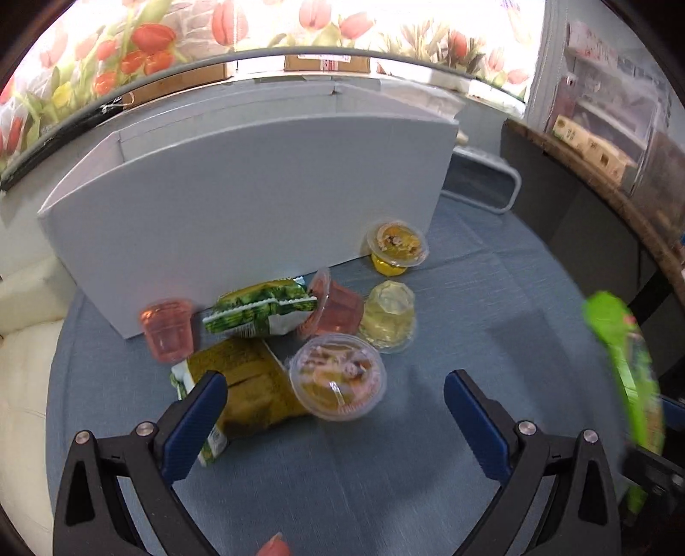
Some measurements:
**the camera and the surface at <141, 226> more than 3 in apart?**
Yes.

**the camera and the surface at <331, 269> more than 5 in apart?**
Yes.

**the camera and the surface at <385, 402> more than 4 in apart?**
Yes.

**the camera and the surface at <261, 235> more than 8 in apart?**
No.

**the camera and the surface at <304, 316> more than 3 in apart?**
Yes.

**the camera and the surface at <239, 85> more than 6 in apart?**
Yes.

